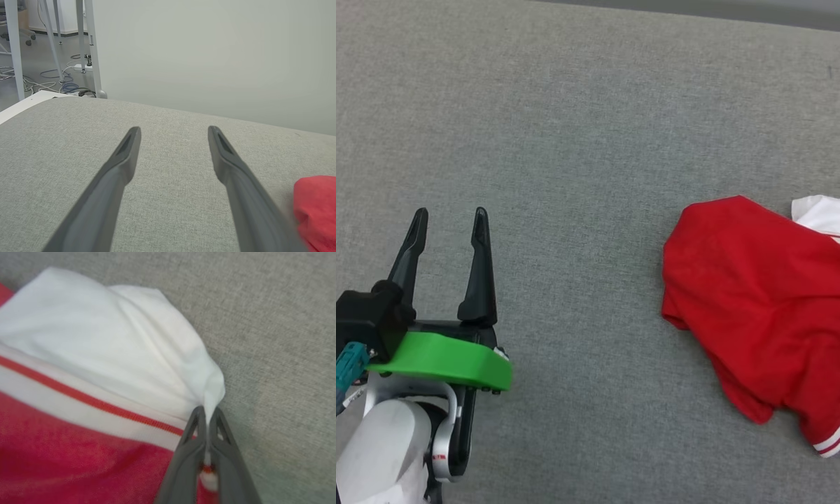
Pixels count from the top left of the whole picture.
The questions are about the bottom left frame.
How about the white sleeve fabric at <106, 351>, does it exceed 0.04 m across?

Yes

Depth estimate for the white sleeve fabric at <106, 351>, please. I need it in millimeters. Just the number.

103

